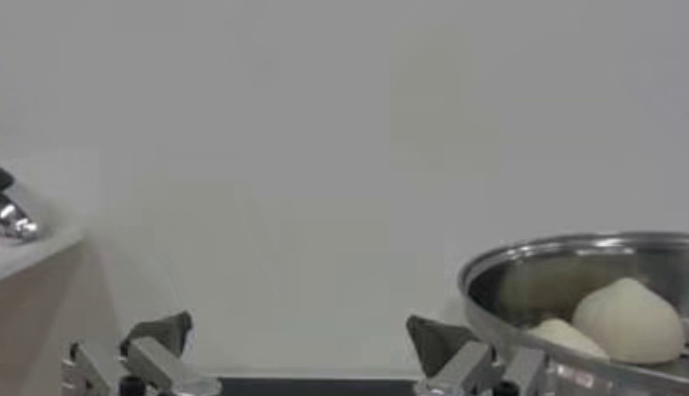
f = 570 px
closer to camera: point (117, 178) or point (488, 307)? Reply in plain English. Point (488, 307), it seems.
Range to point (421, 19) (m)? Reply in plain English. Somewhere near 0.687 m.
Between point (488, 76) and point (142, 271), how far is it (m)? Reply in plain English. Around 0.516 m, point to point.
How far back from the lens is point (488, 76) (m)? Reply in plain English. I'd estimate 0.690 m.
